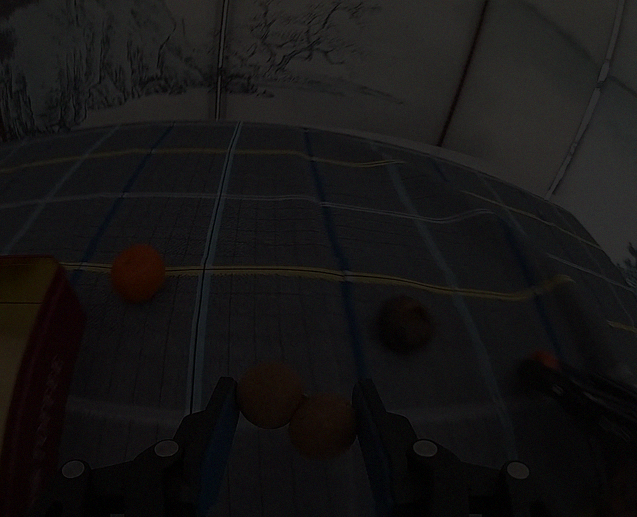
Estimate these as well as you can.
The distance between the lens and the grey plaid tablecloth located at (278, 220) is 28.9 cm.
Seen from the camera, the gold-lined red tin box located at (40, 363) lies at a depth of 11.1 cm.
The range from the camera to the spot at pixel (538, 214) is 48.1 cm.
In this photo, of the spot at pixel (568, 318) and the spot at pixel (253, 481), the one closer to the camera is the spot at pixel (253, 481).
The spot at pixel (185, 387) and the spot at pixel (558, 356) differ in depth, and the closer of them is the spot at pixel (185, 387).
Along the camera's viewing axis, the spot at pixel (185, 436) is 7.2 cm out.
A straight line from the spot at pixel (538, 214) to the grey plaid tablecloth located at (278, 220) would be 47.3 cm long.
